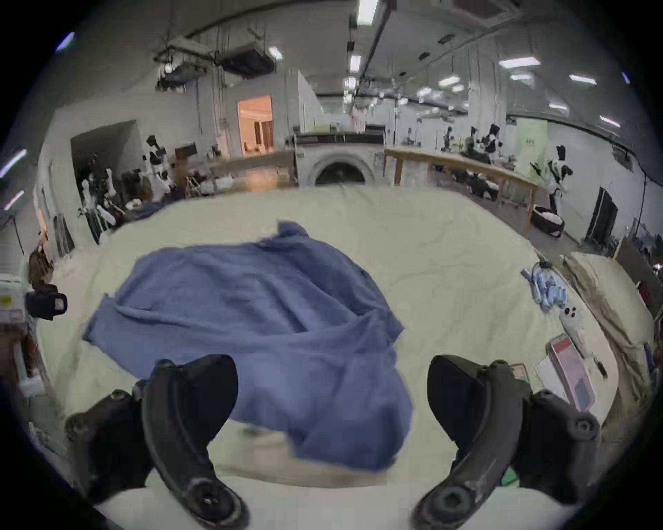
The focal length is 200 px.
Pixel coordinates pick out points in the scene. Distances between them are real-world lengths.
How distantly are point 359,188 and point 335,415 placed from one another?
0.817 meters

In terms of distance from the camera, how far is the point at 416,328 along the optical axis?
0.247 metres

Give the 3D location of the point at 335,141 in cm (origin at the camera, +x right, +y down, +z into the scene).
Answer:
(2.5, -78.3, 108.8)

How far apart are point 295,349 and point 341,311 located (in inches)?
3.01

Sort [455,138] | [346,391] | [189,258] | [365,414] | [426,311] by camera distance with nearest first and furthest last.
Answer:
[365,414]
[346,391]
[426,311]
[189,258]
[455,138]

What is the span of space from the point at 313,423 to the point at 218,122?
6764 millimetres

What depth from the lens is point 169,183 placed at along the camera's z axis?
2.605 metres

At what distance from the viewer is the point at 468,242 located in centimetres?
43.6

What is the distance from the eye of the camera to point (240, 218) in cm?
59.6

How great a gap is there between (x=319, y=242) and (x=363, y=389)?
23.9 centimetres

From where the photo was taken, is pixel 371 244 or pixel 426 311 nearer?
pixel 426 311

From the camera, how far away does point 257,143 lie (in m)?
5.243

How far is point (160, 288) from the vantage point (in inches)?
11.65

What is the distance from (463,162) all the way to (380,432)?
154.0cm

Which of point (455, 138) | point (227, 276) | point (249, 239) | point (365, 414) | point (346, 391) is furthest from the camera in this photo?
point (455, 138)

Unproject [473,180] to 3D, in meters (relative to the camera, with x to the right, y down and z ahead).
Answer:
(2.826, -1.680, 2.995)

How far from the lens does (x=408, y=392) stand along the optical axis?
0.178 meters

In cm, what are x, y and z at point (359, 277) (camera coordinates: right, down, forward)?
(4.1, 1.8, 28.9)

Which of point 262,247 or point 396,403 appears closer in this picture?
point 396,403

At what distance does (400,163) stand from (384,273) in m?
1.168

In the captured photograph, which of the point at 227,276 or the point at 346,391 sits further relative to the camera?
the point at 227,276

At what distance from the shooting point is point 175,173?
319.1 centimetres

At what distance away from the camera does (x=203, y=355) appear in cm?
20.2
